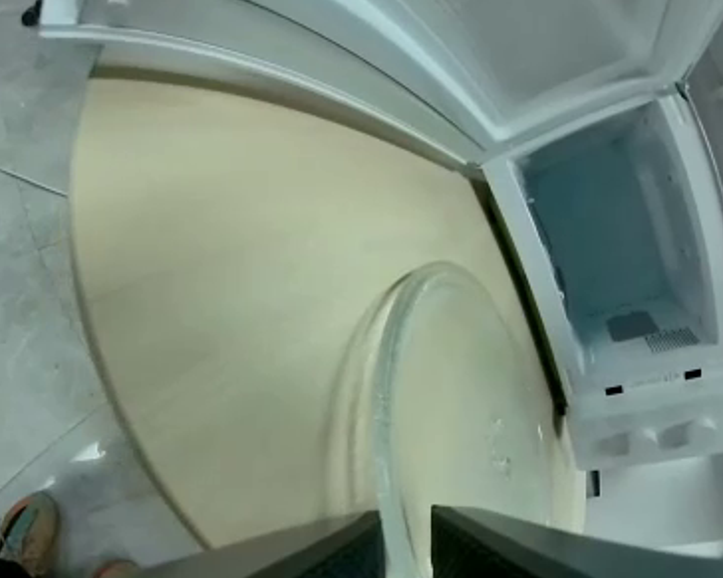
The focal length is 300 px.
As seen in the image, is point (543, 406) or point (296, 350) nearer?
point (296, 350)

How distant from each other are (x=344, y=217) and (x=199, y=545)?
0.457 ft

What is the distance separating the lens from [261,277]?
100 mm

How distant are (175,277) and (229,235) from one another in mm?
23

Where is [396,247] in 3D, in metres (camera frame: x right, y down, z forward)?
(0.019, -0.024, 0.169)

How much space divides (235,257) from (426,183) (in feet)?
0.601

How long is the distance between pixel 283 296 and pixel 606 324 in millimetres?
505

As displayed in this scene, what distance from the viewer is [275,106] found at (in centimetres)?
13.6

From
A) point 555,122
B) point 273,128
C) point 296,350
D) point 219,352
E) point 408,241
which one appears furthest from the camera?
point 555,122

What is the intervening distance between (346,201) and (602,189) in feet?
1.666

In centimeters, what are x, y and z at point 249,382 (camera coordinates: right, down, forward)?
(-3.3, 2.6, 8.3)

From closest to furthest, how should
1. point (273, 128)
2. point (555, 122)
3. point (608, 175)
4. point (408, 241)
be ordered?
point (273, 128) → point (408, 241) → point (555, 122) → point (608, 175)

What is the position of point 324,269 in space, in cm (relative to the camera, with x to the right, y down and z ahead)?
(-1.5, -0.8, 12.3)

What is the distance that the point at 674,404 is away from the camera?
217 millimetres

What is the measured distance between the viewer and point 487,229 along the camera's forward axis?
1.086ft

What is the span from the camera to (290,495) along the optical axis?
0.089 m

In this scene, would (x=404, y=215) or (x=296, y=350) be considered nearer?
(x=296, y=350)

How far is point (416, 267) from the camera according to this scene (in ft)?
0.570

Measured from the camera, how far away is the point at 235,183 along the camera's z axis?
105 millimetres

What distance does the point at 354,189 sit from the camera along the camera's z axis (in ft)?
0.523

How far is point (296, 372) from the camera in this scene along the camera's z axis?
11.1 centimetres

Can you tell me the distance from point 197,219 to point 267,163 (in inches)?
1.68

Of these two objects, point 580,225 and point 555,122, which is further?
point 580,225
